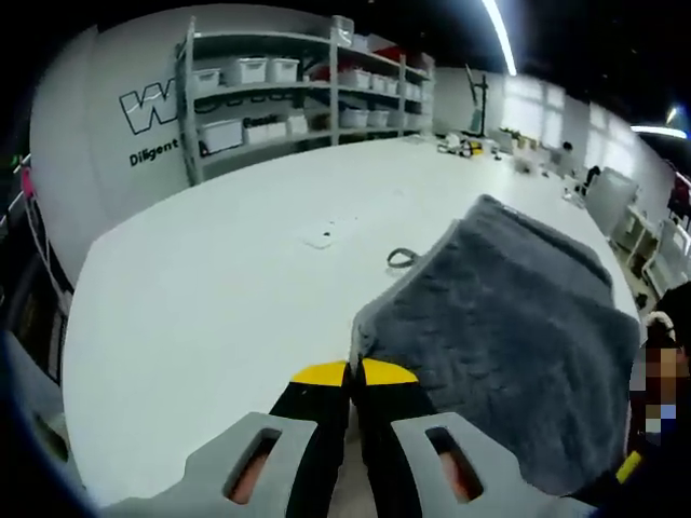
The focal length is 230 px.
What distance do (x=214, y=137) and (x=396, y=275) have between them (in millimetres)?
2080

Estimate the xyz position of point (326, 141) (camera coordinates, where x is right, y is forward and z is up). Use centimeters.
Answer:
(-31.7, 288.0, 162.0)

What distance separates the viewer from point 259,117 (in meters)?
2.09

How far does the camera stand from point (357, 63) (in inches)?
96.52

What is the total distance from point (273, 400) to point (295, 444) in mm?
109

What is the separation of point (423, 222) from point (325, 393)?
0.33m

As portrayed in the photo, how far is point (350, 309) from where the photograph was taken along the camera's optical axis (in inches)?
8.35

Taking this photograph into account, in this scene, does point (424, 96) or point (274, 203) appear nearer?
point (274, 203)

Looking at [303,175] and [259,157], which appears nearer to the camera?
[303,175]

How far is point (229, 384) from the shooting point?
0.467ft

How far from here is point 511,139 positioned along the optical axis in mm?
2061

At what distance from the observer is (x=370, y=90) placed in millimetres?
2411

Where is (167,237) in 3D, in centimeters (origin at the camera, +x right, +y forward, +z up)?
(-34.2, 33.1, 3.9)

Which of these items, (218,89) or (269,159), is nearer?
(218,89)

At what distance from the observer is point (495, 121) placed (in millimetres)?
3880

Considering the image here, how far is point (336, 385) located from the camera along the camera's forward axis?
81mm

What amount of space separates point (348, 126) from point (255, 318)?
3.16 metres
